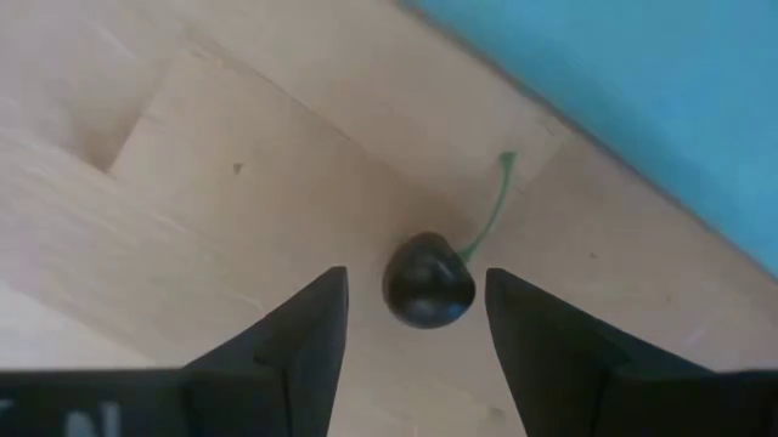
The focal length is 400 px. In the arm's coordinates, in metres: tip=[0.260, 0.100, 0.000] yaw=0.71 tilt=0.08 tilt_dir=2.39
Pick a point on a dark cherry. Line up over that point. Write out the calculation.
Dark cherry: at (428, 282)
Where the gripper would land: (428, 286)
Error right in the image: about 0.000 m
Error up in the image: about 0.003 m
Image right, in the arm's axes = (cos(yaw), sin(yaw)) = (cos(0.71), sin(0.71)) = (0.758, 0.652)
Image up, in the arm's axes = (-sin(yaw), cos(yaw)) = (-0.652, 0.758)
Move = error right * image right + error up * image up = 0.000 * (0.758, 0.652) + 0.003 * (-0.652, 0.758) = (-0.002, 0.002) m
Target = tip + move = (0.260, 0.100) + (-0.002, 0.002) = (0.258, 0.102) m
Distance to move = sqrt((-0.002)^2 + 0.002^2) = 0.003 m
Lined up before the move (within 0.02 m)? 0.003 < 0.02, so yes
